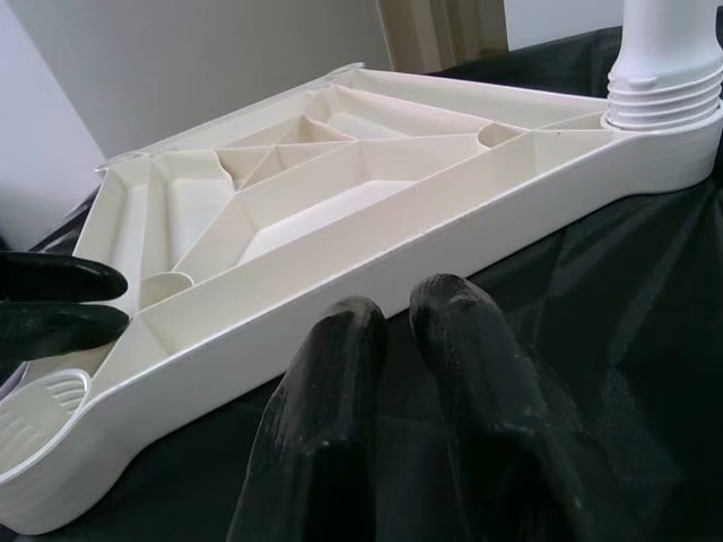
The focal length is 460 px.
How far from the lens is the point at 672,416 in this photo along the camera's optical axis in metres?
0.12

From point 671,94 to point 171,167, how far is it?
36.5cm

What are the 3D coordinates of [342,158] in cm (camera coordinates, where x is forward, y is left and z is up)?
(28.3, 1.2, 6.6)

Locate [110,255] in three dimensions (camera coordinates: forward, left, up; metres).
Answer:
(0.286, 0.158, 0.006)

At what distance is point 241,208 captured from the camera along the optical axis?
26.9 centimetres

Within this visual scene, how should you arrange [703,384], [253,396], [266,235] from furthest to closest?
[266,235] → [253,396] → [703,384]

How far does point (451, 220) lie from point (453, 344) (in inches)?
4.28

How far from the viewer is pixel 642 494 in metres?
0.11

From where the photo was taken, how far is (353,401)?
0.06 m

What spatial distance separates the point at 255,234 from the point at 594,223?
18.0cm

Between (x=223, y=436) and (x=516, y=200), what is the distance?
137 millimetres

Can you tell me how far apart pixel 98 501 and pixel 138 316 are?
65mm

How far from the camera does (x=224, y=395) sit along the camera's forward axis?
163 mm

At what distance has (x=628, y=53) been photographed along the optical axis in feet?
0.60

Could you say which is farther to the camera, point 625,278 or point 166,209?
point 166,209

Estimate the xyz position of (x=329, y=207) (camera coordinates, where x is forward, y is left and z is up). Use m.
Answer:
(0.279, 0.020, 0.035)

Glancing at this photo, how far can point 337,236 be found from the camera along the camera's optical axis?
18.9 cm

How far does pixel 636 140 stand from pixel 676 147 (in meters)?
0.02

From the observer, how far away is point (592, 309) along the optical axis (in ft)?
0.51

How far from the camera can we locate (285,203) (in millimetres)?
279

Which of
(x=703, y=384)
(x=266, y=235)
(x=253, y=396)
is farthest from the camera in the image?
(x=266, y=235)

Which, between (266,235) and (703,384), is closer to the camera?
(703,384)

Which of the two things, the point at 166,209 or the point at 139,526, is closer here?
the point at 139,526
